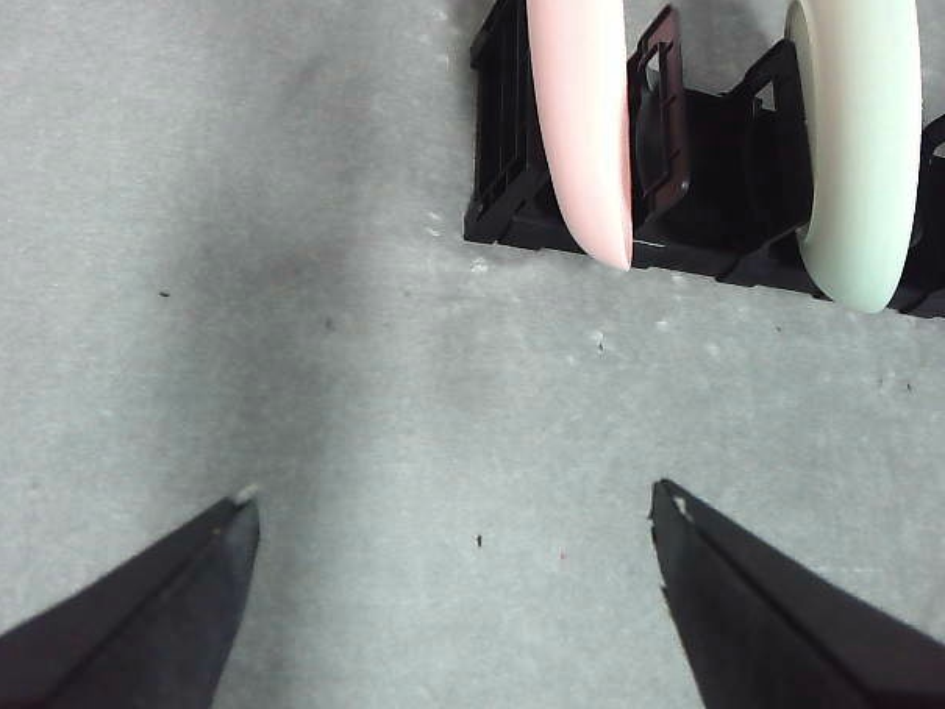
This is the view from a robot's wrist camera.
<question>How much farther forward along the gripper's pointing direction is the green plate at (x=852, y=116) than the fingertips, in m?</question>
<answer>Roughly 0.190 metres ahead of the tips.</answer>
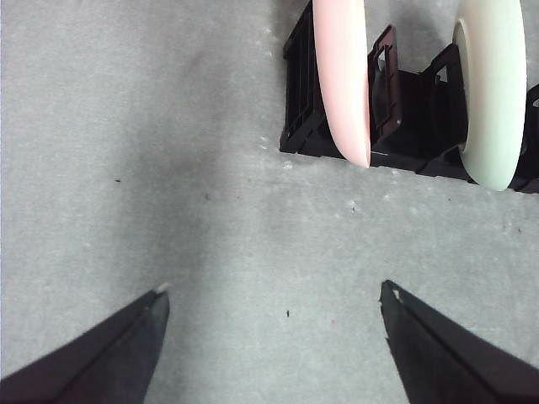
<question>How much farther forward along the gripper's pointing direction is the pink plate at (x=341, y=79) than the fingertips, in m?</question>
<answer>Roughly 0.163 metres ahead of the tips.</answer>
